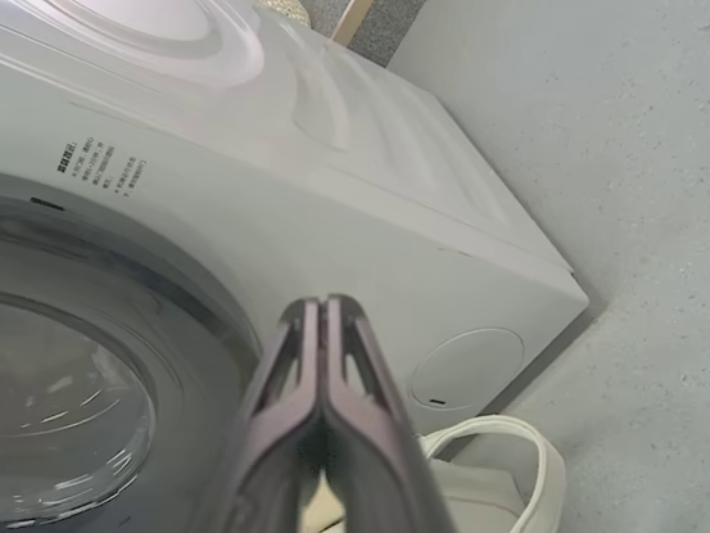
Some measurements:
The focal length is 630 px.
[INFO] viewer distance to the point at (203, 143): 39.1 cm.
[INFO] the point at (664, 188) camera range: 58.3 cm.
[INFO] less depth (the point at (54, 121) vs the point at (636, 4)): The point at (54, 121).
